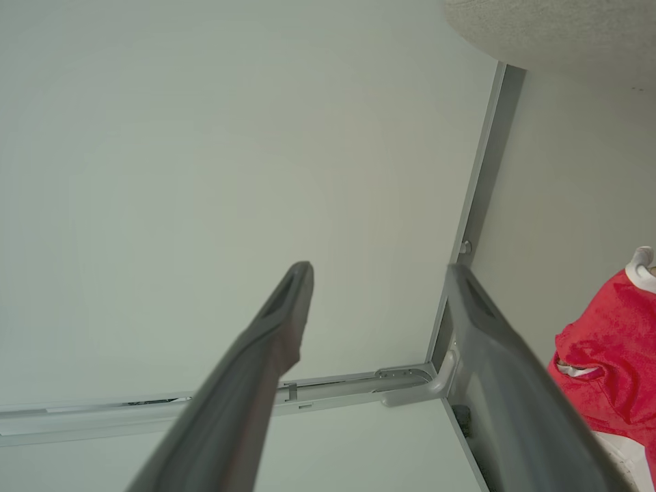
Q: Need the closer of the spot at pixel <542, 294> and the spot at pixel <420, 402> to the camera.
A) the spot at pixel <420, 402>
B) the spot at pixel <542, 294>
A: B
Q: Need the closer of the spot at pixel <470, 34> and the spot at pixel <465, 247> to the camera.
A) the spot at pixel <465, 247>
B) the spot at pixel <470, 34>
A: B
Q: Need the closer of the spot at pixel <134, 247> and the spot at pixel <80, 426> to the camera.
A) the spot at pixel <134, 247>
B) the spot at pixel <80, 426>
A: A
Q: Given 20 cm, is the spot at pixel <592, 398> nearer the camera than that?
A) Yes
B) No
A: B
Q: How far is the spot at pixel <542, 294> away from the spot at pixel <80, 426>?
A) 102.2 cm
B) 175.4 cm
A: A
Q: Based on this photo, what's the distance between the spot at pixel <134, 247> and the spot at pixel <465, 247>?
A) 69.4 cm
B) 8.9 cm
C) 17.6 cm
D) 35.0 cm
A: A
